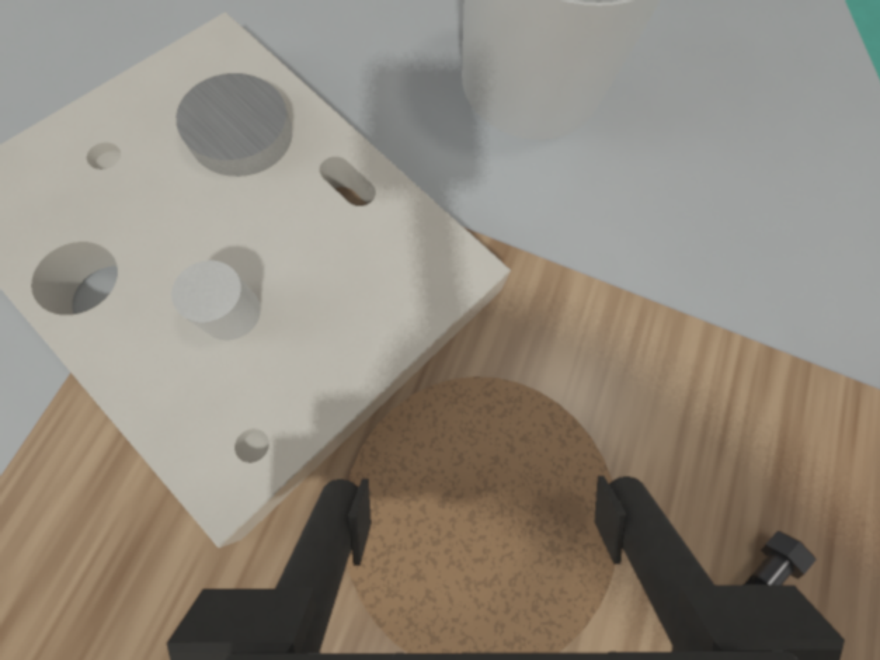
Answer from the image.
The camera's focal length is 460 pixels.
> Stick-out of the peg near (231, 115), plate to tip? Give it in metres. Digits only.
0.009
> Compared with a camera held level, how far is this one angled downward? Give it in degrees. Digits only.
72
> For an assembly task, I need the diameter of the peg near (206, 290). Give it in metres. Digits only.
0.020
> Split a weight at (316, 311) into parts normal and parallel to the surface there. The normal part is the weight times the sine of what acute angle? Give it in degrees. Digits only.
90
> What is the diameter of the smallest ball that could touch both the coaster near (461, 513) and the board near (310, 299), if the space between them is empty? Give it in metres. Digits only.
0.004
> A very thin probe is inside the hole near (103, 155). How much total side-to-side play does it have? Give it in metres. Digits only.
0.012
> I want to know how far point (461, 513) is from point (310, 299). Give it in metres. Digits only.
0.089
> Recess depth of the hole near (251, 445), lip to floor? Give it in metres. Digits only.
0.007
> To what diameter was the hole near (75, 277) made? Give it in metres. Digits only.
0.027
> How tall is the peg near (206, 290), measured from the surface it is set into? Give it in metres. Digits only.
0.019
